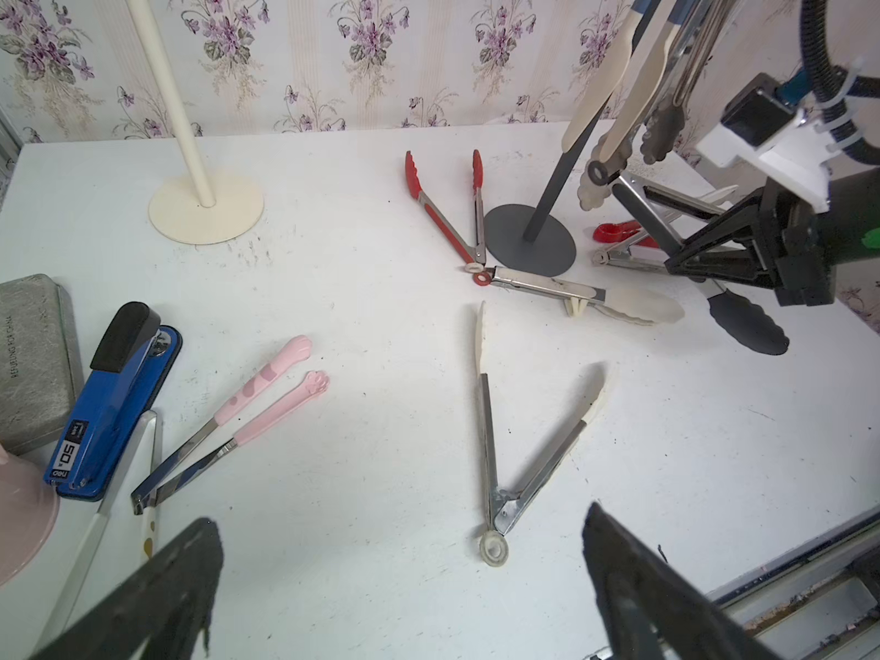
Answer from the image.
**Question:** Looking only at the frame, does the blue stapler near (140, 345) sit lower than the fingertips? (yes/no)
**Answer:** No.

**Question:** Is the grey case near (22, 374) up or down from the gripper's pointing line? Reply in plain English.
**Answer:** For pointing at the grey case near (22, 374), the required vertical shift in the end effector's frame is down.

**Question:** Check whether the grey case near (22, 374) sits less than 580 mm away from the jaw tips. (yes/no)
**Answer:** yes

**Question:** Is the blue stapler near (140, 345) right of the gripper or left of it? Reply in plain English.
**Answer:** The lateral correction needed for the blue stapler near (140, 345) is to the left.

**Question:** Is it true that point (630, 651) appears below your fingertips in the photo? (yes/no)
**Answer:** Yes.

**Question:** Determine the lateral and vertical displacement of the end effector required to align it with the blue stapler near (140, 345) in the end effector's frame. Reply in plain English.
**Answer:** In the gripper frame, pointing the fingers straight at the blue stapler near (140, 345) calls for a shift of 233 mm left and 75 mm down.

